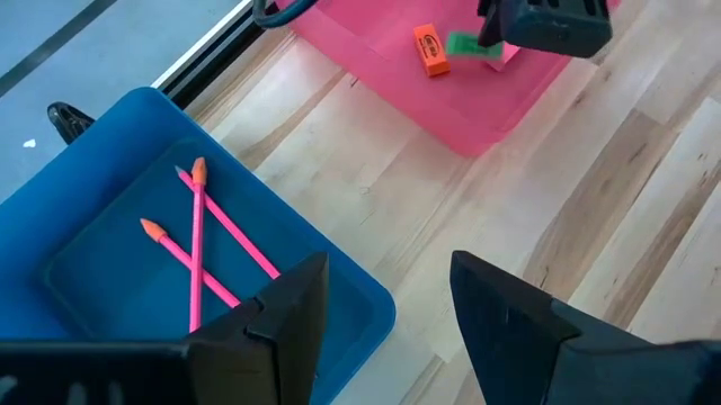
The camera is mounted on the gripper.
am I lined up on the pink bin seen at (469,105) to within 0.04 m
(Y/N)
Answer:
N
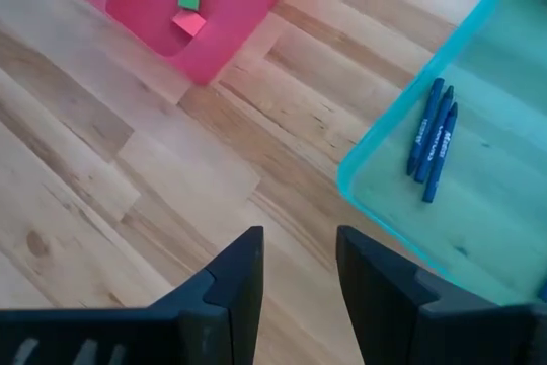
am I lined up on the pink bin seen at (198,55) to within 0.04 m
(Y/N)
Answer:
N
